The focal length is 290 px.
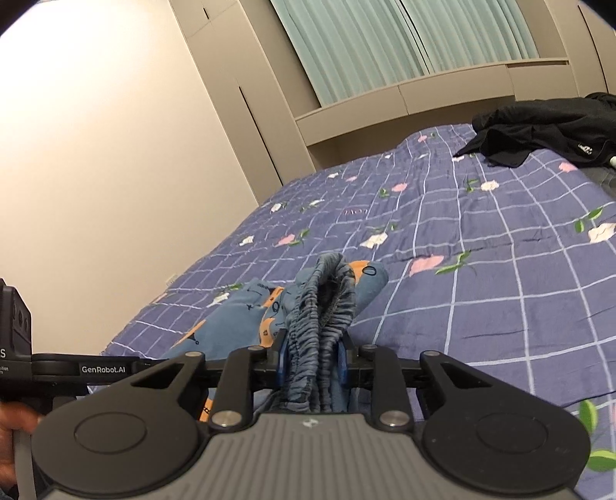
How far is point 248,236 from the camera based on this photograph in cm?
78.0

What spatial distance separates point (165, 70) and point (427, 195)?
1956mm

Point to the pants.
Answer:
(231, 326)

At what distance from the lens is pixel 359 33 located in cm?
154.7

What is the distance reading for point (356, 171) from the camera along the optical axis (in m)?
1.024

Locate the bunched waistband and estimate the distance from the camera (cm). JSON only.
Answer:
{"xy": [327, 307], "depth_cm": 13.3}

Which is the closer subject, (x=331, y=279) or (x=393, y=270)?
(x=331, y=279)

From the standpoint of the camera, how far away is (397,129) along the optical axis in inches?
61.94

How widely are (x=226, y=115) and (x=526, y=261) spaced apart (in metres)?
2.117

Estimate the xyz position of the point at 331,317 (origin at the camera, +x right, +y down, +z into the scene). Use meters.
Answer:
(0.009, 0.023, 0.130)

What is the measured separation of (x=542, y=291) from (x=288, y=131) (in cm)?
183.6

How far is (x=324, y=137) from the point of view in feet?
5.594

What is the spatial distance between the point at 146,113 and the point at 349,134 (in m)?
1.306

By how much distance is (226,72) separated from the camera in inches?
63.76

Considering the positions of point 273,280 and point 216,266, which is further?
point 216,266

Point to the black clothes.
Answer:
(546,127)

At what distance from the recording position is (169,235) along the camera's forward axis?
4.788 ft

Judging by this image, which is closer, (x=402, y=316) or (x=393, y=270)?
(x=402, y=316)

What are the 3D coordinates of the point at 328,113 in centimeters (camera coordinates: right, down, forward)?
(10.9, -97.4, 160.1)

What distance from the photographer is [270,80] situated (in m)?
1.573
